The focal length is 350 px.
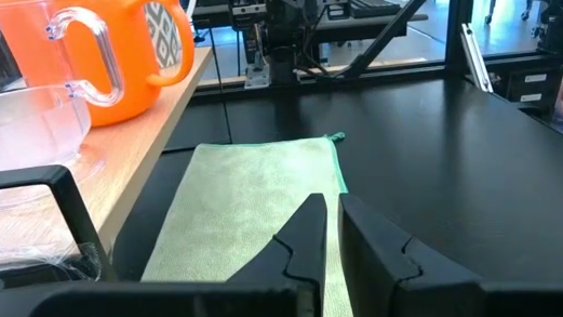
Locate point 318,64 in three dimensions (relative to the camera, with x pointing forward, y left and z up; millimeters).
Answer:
(732, -78, 199)

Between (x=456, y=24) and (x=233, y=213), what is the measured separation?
1.944 feet

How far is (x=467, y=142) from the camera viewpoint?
1.492 ft

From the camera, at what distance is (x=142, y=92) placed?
249 millimetres

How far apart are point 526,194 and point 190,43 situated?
1.166 feet

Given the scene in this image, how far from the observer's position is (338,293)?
0.268m

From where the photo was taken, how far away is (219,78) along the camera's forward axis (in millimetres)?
794

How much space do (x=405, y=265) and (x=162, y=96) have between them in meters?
0.272

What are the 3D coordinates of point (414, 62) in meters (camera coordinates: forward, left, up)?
(0.783, -0.306, 0.221)

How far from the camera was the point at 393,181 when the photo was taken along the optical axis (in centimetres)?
39.7

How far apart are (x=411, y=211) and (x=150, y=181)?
0.321 metres

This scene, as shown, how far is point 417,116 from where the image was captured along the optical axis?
1.780 ft

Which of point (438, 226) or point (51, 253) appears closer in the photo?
point (51, 253)

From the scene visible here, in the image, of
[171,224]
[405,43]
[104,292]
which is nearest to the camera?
[104,292]

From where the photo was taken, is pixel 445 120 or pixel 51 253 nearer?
pixel 51 253

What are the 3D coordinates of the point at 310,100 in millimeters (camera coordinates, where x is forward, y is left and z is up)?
(656, -56, 110)

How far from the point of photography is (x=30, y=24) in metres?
0.156

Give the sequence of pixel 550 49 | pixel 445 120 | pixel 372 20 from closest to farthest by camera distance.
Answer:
pixel 445 120, pixel 550 49, pixel 372 20

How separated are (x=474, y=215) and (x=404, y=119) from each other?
235mm

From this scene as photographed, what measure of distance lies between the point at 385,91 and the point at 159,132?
0.518 metres

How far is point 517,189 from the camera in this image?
0.357 metres

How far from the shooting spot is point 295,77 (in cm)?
72.4

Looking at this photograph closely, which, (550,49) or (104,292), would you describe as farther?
(550,49)
